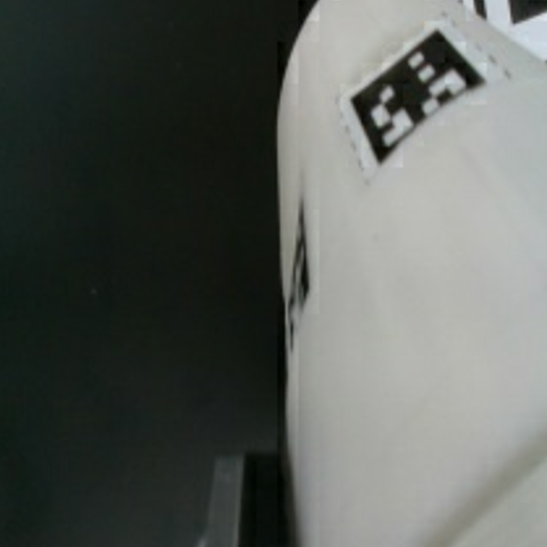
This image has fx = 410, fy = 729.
### what depth is the spot at (255, 69) at
I need it in millimetres. Answer in JSON.
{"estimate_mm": 173}

### In three-dimensional space, how far apart are the spot at (249, 346) and the spot at (174, 263) in millimetres? Answer in JSON.
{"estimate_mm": 35}

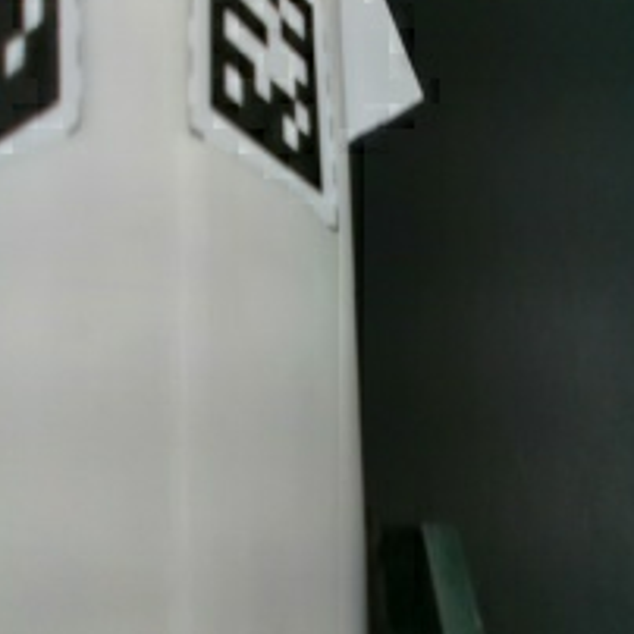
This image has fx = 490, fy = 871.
### what depth is the spot at (428, 419) at
I need it in millimetres. Answer in JSON.
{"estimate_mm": 231}

### In three-dimensional space, how far apart are the spot at (400, 193) and the spot at (387, 434) in millimetres? Answer in JSON.
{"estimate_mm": 81}

